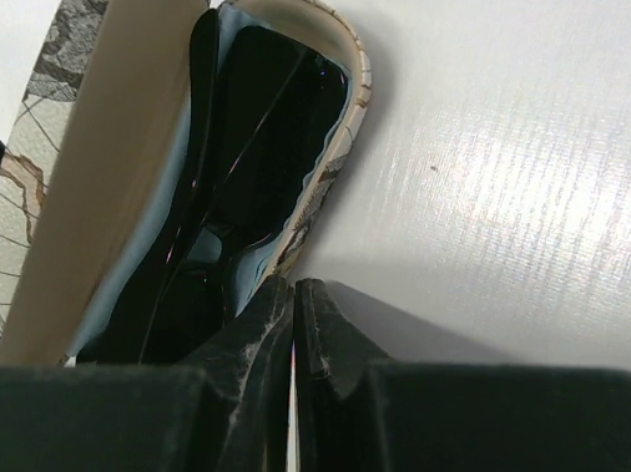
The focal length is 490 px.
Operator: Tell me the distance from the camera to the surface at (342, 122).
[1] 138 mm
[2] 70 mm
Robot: [1] 138 mm
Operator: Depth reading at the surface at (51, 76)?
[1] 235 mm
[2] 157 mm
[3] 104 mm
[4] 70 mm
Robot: [3] 104 mm
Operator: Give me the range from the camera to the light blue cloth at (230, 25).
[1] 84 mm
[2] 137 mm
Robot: [2] 137 mm
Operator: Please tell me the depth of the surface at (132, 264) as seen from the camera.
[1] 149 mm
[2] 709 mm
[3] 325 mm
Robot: [1] 149 mm
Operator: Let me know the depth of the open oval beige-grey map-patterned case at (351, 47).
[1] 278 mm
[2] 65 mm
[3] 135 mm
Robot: [3] 135 mm
